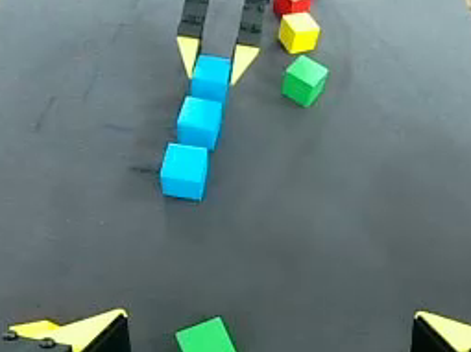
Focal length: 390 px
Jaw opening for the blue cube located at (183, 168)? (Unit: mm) 33 mm.
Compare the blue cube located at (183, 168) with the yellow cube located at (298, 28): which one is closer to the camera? The blue cube.
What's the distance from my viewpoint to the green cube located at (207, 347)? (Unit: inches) 8.6 in.
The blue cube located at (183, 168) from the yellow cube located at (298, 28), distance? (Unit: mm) 198 mm.
